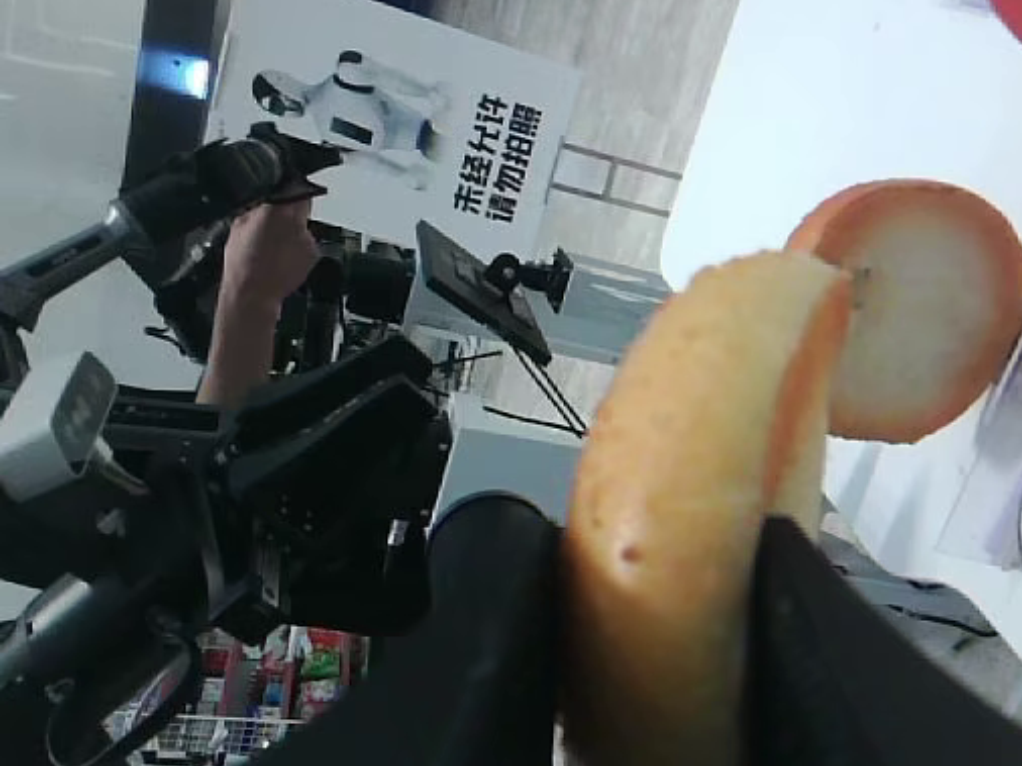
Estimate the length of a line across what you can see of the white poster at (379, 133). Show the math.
Real size ~ 67.9 cm
Opposite edges: (351, 227), (416, 17)
Size in the image = sqrt((416 - 351)**2 + (227 - 17)**2) = 220 px
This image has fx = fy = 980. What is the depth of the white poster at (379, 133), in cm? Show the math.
Depth = focal length * real size / size in the image = 980 * 67.9 / 220 = 302.5 cm
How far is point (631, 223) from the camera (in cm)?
371.1
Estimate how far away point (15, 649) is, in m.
0.38
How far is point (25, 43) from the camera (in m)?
5.17
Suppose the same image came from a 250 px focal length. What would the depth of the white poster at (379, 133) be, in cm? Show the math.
Depth = focal length * real size / size in the image = 250 * 67.9 / 220 = 77.2 cm
